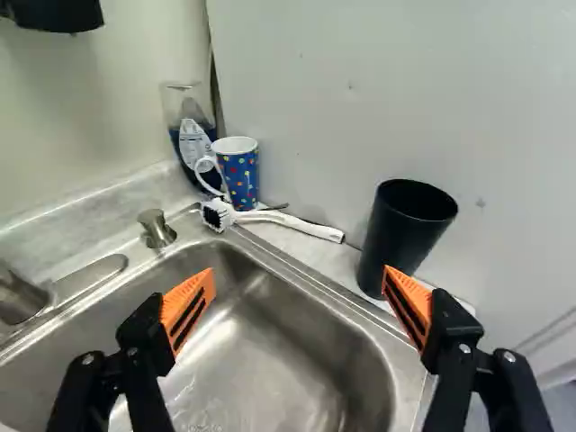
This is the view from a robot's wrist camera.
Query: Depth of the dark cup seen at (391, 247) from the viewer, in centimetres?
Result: 25.3 cm
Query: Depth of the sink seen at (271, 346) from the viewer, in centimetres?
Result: 45.6 cm
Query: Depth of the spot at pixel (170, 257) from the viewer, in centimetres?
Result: 38.7 cm
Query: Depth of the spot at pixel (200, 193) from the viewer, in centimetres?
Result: 50.3 cm
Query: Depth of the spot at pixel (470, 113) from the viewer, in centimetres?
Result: 23.9 cm
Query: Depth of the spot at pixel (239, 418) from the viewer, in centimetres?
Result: 37.1 cm
